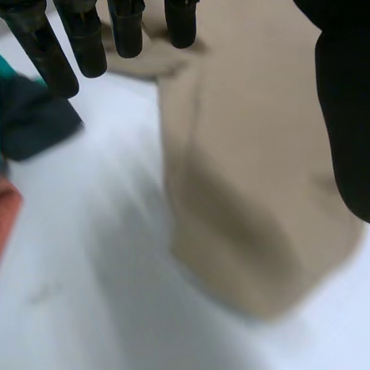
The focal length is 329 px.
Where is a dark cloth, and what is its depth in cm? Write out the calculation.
Position in the image: (37, 124)
Opposite edges: (12, 77), (47, 148)
Apparent size = √((47 − 12)² + (148 − 77)²) = 79 px
Real size ≈ 8.5 cm
Depth = focal length × real size / apparent size = 329 × 8.5 / 79 = 35.4 cm
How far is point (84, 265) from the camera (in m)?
0.249
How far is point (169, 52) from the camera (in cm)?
38.4
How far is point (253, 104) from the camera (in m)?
0.307
